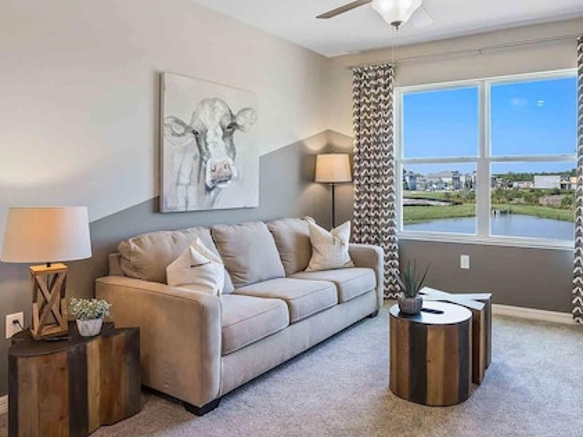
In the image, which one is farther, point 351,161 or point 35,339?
point 351,161

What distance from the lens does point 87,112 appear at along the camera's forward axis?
3.06 m

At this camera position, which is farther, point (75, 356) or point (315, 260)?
point (315, 260)

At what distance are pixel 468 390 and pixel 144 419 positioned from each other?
5.73ft

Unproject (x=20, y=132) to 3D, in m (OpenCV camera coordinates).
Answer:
(-1.46, -0.47, 2.75)

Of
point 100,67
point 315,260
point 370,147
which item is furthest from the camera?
point 370,147

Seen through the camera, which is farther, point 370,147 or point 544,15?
point 370,147

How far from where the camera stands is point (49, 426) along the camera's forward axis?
225 centimetres

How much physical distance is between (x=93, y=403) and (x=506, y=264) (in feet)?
11.3

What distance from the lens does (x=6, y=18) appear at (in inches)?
106

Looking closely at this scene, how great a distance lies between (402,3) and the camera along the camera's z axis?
2422mm

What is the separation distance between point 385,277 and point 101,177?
283 centimetres

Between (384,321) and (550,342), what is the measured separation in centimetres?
133

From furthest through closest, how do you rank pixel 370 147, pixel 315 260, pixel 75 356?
pixel 370 147 > pixel 315 260 > pixel 75 356

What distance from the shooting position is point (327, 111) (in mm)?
5177

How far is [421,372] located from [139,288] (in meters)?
1.65

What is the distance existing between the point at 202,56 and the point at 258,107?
69 centimetres

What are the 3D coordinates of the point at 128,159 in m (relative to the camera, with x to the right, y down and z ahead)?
(-1.08, -0.40, 3.31)

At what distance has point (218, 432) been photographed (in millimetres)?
2368

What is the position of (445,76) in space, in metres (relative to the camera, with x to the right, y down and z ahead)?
(1.49, -1.37, 4.40)

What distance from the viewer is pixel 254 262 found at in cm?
364

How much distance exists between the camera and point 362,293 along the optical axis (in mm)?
3867

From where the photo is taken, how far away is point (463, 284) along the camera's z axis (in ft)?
14.4
